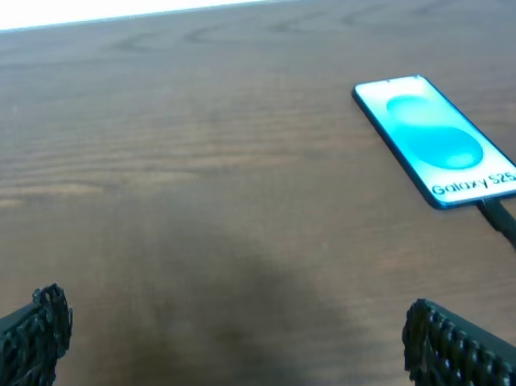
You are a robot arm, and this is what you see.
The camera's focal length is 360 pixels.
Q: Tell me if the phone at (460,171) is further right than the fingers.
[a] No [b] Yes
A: [b]
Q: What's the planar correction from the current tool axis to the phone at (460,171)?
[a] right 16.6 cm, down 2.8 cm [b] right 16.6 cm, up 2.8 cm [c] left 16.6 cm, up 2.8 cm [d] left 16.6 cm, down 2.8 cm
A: [a]
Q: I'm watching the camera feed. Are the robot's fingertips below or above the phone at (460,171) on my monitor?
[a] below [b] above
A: [a]
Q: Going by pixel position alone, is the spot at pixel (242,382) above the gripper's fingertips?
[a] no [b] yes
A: [a]
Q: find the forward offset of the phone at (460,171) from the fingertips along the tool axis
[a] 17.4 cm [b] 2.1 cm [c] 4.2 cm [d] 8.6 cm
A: [a]
